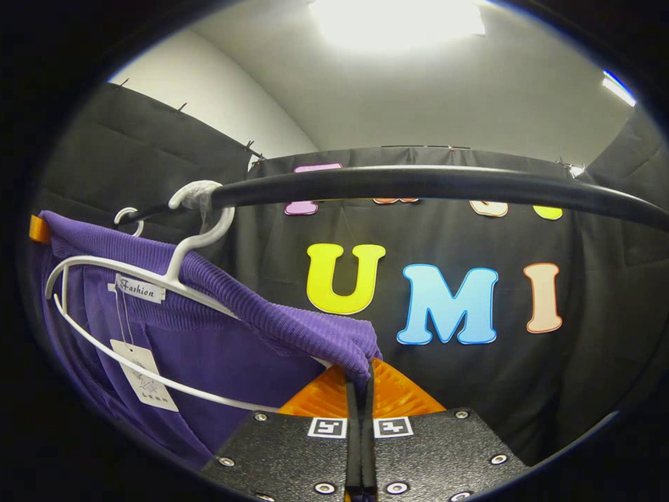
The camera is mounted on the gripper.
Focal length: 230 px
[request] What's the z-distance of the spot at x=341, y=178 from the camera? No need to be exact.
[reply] About 4 inches.
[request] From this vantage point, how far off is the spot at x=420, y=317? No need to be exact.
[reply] About 25 inches.
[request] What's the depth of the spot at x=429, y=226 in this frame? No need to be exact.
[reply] About 30 inches.
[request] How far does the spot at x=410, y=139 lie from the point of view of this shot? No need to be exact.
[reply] About 95 inches.
